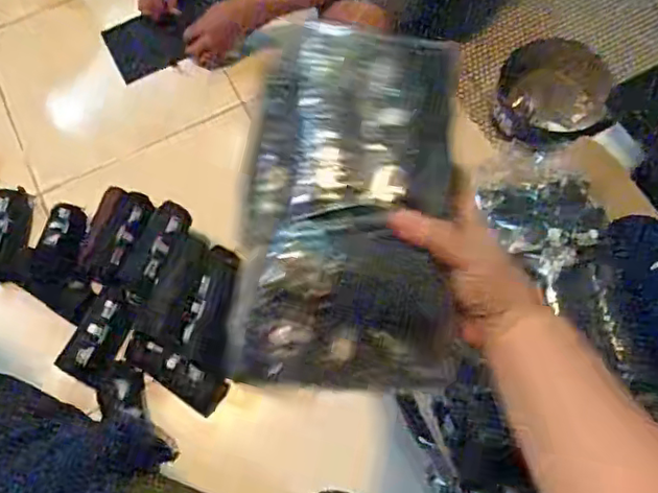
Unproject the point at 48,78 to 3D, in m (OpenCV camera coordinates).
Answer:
(-0.559, -0.334, 1.219)

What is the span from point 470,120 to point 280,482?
659 mm

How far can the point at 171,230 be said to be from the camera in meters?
0.96

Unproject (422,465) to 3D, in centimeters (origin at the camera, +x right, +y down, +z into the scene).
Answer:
(12.8, 30.1, 87.4)

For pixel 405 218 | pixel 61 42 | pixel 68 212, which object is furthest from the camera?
pixel 61 42

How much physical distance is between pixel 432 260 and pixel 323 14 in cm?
75.1

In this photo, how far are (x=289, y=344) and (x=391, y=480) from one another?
535mm

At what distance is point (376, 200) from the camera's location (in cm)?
42.6

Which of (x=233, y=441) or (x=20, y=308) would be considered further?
(x=20, y=308)

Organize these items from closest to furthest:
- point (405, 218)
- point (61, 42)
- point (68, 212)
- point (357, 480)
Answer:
point (405, 218)
point (357, 480)
point (68, 212)
point (61, 42)

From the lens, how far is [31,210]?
3.388 ft

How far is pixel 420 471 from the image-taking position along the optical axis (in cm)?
87.5

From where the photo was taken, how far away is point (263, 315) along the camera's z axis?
1.411ft

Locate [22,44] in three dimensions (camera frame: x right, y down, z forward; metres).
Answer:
(-0.605, -0.399, 1.202)

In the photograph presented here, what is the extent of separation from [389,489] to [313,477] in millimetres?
106

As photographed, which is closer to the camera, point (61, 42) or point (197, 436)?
point (197, 436)

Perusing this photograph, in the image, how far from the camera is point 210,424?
0.92m

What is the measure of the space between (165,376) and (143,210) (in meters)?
0.26

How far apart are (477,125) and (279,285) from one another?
75.0cm

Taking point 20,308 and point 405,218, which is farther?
point 20,308

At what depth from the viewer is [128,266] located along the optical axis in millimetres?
953

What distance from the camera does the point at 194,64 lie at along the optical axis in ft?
3.78

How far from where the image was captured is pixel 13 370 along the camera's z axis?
96.0 cm
